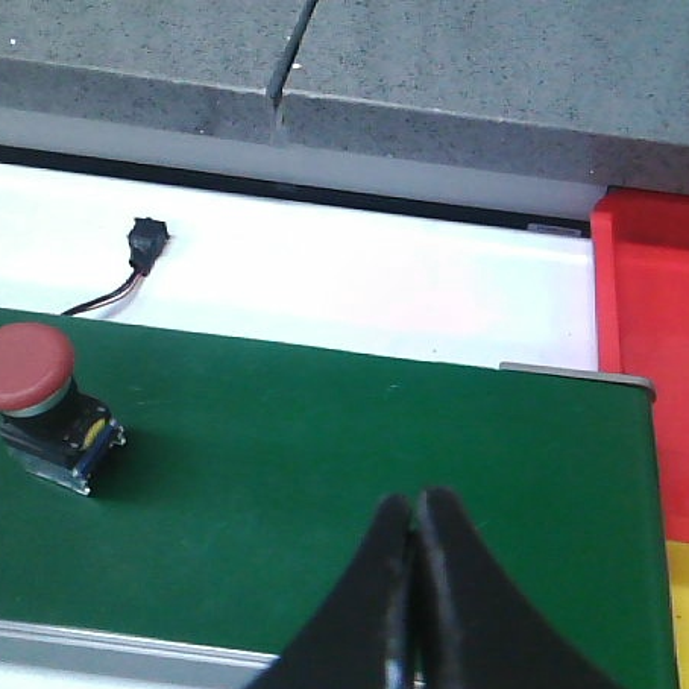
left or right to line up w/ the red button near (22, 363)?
left
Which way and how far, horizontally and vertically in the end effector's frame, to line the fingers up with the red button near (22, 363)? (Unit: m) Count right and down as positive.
(-0.146, 0.032)
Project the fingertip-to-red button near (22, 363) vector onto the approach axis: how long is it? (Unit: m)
0.157
